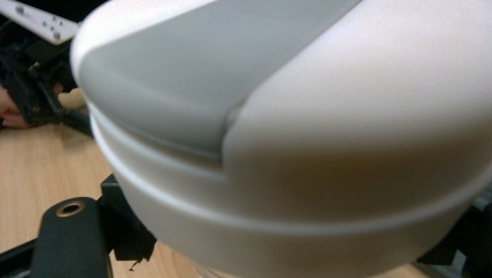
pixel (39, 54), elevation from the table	9.6 cm.
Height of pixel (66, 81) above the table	5.2 cm.
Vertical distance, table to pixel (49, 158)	0.0 cm.
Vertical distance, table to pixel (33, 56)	9.5 cm.
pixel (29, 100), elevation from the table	6.3 cm.
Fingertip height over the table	10.8 cm.
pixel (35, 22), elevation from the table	12.7 cm.
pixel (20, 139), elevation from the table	0.0 cm.
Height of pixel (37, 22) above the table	12.7 cm.
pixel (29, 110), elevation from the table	5.7 cm.
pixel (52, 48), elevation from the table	9.9 cm.
